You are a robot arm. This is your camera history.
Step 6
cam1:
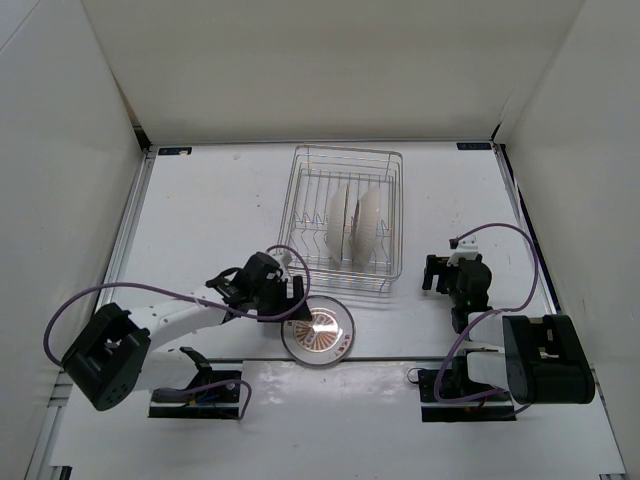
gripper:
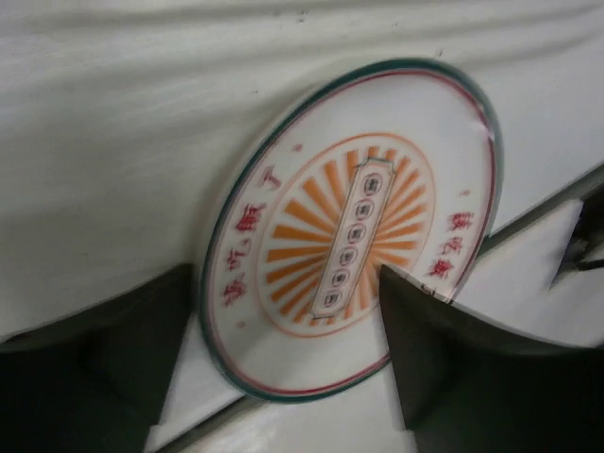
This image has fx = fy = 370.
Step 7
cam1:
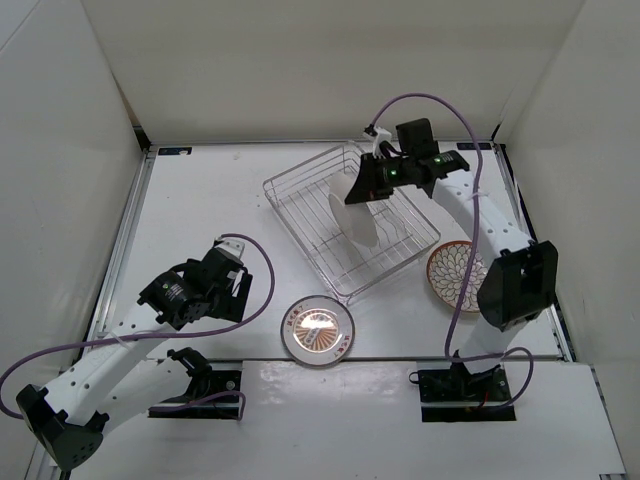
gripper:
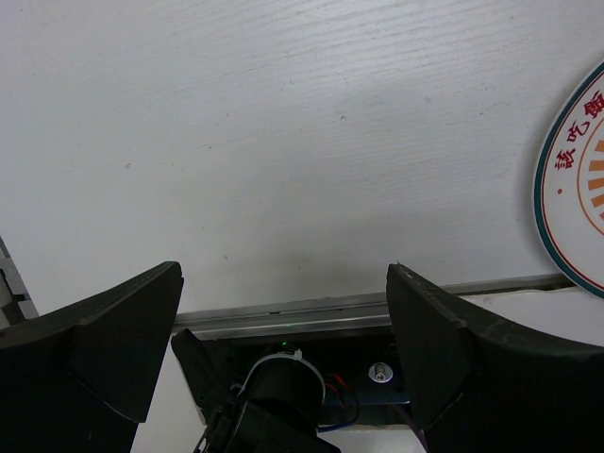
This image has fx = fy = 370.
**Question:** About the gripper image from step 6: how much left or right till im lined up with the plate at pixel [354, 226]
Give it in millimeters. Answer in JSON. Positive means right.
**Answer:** {"right_mm": 34}

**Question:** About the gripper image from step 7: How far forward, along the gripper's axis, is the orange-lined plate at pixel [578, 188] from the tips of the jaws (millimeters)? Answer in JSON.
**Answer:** {"result_mm": 84}

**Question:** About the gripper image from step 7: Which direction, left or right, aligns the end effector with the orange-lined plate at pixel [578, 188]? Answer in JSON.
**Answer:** {"result": "right"}

